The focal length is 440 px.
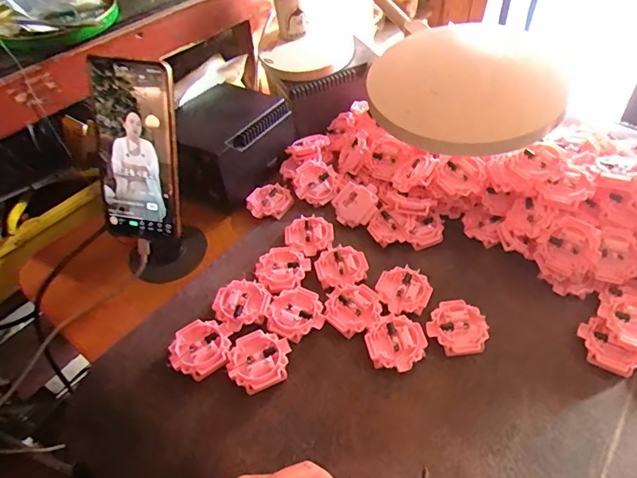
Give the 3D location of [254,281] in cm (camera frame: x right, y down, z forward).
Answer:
(-6.3, 4.3, 44.7)

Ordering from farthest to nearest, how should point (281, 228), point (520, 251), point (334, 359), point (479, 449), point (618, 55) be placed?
point (618, 55) → point (281, 228) → point (520, 251) → point (334, 359) → point (479, 449)

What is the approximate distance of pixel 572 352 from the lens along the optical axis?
385mm

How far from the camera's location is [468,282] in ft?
1.422

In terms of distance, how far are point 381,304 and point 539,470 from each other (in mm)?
184

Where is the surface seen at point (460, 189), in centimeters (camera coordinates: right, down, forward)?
(15.1, -5.3, 45.6)

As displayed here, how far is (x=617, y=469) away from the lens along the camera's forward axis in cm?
32.2

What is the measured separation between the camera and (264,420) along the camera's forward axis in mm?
369

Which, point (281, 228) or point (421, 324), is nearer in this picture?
point (421, 324)

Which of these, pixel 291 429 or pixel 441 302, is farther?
pixel 441 302

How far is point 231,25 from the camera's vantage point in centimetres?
59.6

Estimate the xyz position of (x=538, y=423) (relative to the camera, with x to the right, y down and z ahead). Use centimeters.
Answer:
(18.0, 15.1, 34.8)

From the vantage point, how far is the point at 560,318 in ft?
1.339

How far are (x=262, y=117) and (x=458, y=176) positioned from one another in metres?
0.237

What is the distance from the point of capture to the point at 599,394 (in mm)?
360

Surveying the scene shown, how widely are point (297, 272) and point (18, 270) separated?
33.3cm

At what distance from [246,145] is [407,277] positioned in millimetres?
234

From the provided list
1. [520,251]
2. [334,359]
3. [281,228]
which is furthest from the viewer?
[281,228]

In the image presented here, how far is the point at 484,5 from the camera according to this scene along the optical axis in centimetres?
102.0

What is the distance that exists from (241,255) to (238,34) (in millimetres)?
329

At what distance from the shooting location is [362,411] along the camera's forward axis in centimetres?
36.4

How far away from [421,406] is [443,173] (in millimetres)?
239

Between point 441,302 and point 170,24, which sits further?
point 170,24
